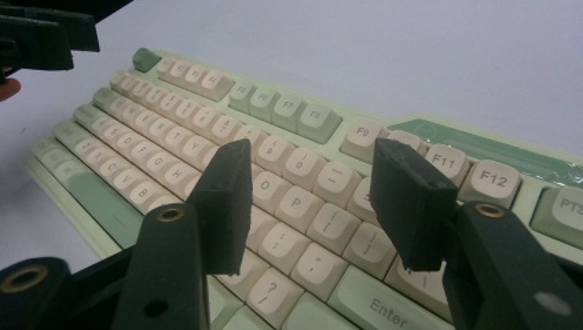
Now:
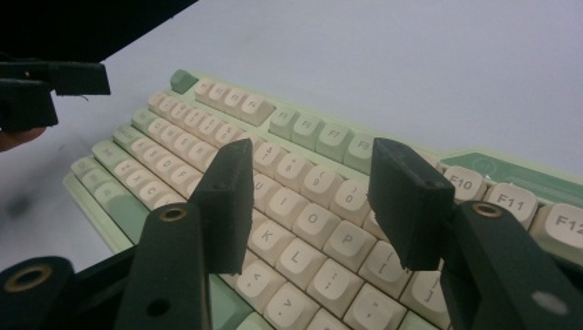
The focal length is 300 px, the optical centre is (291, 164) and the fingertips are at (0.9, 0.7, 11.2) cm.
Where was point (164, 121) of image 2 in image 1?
[126, 99]
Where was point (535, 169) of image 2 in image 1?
[471, 132]
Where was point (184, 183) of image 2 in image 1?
[144, 158]
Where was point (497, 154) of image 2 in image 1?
[437, 119]
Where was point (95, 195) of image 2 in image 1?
[55, 174]
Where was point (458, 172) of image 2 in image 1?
[400, 136]
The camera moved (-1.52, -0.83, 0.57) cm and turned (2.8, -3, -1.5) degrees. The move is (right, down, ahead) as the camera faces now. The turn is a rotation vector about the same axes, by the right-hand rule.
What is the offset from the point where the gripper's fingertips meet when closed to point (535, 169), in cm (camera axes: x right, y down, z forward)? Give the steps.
In image 1: (471, 132)
Lens distortion: small
Corrected for the turn = (471, 132) rotated by (-2.8, 3, 1.5) degrees = (493, 151)
Parallax in x = 493 − 535 = -42 px
Pixels from centre = 493 − 291 = 202 px
Depth = (focal length × move right − pixels from centre × move ahead) ÷ parallax = (300 × (-1.52) − 202 × 0.57) ÷ (-42) = (-456 − 115.14) ÷ (-42) = -571.14 ÷ (-42) = 13.6 cm
Right of the camera = (x − centre x) × depth ÷ focal length = (535 − 291) × 13.6 ÷ 300 = 11.1 cm
Down from the camera = (y − centre y) × depth ÷ focal length = (169 − 164) × 13.6 ÷ 300 = 0.2 cm
Offset = (right, down, depth) − fingertips = (11.1, 0.2, 13.6) − (0.9, 0.7, 11.2) = (10.2, -0.5, 2.4) cm
Is that point where the fingertips would close? no
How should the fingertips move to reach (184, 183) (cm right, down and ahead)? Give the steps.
In image 1: (144, 158)
Lens distortion: small
Corrected for the turn = (144, 158) rotated by (-2.8, 3, 1.5) degrees = (163, 169)
Parallax in x = 163 − 184 = -21 px
Pixels from centre = 163 − 291 = -128 px
Depth = (focal length × move right − pixels from centre × move ahead) ÷ parallax = (300 × (-1.52) − (-128) × 0.57) ÷ (-21) = (-456 − (-72.96)) ÷ (-21) = -383.04 ÷ (-21) = 18.2 cm
Right of the camera = (x − centre x) × depth ÷ focal length = (184 − 291) × 18.2 ÷ 300 = -6.5 cm
Down from the camera = (y − centre y) × depth ÷ focal length = (183 − 164) × 18.2 ÷ 300 = 1.2 cm
Offset = (right, down, depth) − fingertips = (-6.5, 1.2, 18.2) − (0.9, 0.7, 11.2) = (-7.4, 0.5, 7.0) cm
Is that point where the fingertips would close? no
